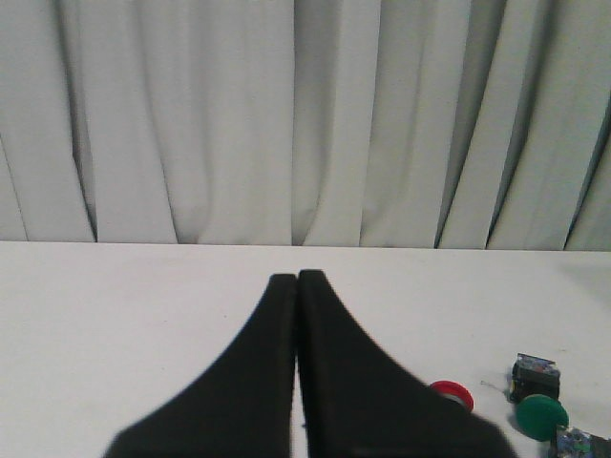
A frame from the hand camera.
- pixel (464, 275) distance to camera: 62.9 centimetres.
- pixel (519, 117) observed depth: 64.8 centimetres.
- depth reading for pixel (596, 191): 70.3 centimetres.
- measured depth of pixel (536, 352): 48.4 centimetres.
